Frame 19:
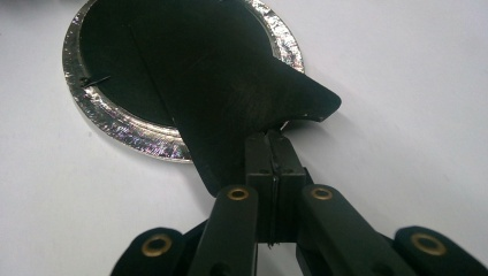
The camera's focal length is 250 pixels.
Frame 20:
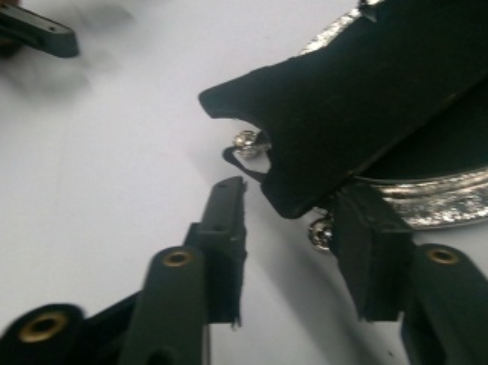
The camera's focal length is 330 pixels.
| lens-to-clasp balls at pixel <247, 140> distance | 150 mm |
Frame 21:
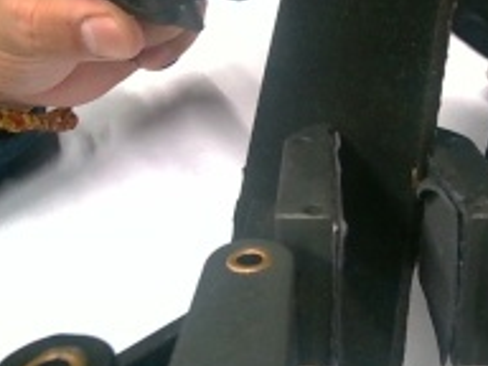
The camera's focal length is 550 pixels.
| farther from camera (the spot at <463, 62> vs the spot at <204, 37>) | the spot at <204, 37> |
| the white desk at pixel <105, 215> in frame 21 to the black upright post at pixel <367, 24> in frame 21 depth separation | 165 mm |
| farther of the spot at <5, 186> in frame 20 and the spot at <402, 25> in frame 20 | the spot at <5, 186> in frame 20 |
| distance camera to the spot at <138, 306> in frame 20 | 56 mm |
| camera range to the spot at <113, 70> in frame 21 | 243 mm |
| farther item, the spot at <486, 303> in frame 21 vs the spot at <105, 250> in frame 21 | the spot at <105, 250> in frame 21 |
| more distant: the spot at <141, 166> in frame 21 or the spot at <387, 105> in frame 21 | the spot at <141, 166> in frame 21 |
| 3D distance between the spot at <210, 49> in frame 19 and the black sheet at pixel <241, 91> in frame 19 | 41 mm |
